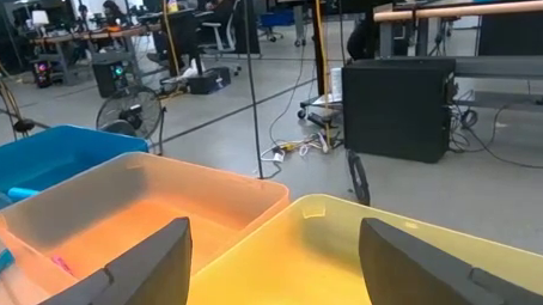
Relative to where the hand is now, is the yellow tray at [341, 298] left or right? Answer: Looks like right.
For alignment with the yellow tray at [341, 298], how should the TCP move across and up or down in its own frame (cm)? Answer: You'd move 7.0 centimeters right and 15.2 centimeters down.
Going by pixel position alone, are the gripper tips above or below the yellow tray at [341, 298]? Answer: In the photo, the gripper tips are above the yellow tray at [341, 298].
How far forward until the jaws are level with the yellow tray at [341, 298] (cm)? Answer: Around 15.9 centimeters to go.
